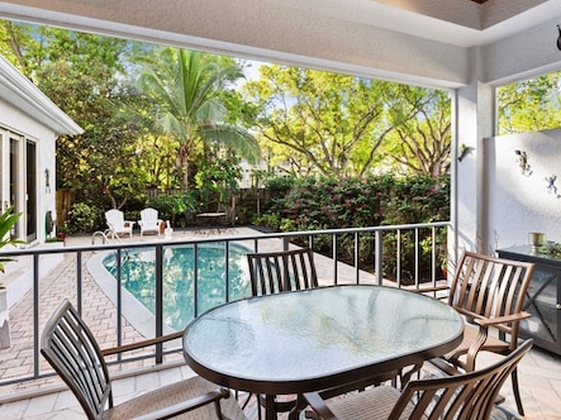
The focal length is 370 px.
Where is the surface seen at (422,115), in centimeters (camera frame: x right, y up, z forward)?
(334, 221, 831)

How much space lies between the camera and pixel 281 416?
2.29 m

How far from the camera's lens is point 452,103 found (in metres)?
4.00

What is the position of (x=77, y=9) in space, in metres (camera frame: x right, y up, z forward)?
(-1.29, 1.30, 2.43)

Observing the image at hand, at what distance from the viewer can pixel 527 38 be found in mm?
3173

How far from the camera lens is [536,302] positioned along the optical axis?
280 cm

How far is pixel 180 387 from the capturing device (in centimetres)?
186

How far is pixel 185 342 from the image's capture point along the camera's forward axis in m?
1.68

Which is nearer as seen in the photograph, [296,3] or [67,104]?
[296,3]

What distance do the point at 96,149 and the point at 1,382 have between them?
10079 mm

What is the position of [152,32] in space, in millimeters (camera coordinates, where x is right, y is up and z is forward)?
(-908, 1280, 2669)

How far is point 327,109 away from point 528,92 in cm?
600

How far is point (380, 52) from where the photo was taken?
3.30 meters

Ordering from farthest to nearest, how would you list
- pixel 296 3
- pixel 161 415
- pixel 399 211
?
pixel 399 211 > pixel 296 3 > pixel 161 415

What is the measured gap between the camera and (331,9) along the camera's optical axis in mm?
2891

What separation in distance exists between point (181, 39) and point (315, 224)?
6054 mm

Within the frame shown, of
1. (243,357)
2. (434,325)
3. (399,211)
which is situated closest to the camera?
(243,357)

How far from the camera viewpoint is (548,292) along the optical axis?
2725mm

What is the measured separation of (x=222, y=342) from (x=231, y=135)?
957cm

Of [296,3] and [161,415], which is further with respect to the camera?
[296,3]

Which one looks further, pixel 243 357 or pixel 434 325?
pixel 434 325

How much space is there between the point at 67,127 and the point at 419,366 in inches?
335

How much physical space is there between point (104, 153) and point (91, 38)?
3.51 metres
